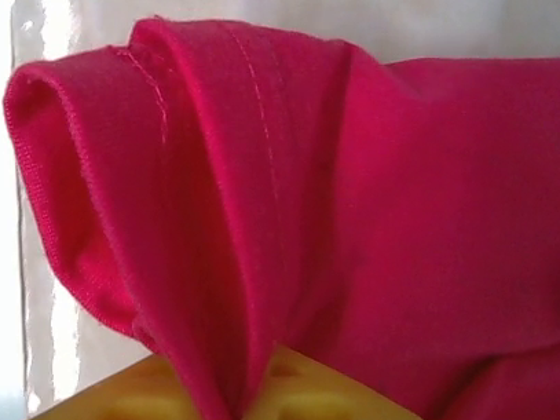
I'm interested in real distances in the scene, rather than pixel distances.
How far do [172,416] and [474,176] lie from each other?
0.09 metres

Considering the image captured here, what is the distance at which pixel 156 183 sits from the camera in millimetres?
69

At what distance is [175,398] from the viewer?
7.3 cm

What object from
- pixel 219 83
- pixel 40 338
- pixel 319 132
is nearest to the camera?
pixel 219 83

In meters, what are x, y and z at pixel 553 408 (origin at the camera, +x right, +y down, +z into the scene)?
(0.064, 0.046, 0.137)

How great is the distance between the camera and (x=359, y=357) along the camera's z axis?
129 mm

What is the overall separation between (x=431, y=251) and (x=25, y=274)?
10.5 cm

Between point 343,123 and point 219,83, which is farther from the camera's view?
point 343,123

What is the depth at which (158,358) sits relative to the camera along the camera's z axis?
0.280 feet

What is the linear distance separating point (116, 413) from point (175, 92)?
4.3cm

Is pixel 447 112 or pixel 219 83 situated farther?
pixel 447 112

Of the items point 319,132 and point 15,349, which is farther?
point 15,349

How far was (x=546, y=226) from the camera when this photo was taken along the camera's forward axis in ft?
0.44

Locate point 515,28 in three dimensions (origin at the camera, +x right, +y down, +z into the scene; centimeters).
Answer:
(5.8, -4.5, 13.5)

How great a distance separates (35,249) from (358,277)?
0.278 ft

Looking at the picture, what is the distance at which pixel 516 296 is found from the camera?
0.442 feet

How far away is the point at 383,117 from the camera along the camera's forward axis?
12.4cm

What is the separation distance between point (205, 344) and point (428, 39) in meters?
0.10

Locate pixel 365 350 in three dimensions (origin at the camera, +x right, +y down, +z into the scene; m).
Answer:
(0.019, 0.032, 0.129)

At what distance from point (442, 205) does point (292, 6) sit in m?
0.06

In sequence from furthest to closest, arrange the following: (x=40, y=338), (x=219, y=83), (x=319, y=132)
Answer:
(x=40, y=338)
(x=319, y=132)
(x=219, y=83)

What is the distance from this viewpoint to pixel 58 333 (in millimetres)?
146

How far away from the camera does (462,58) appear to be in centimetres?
13.6
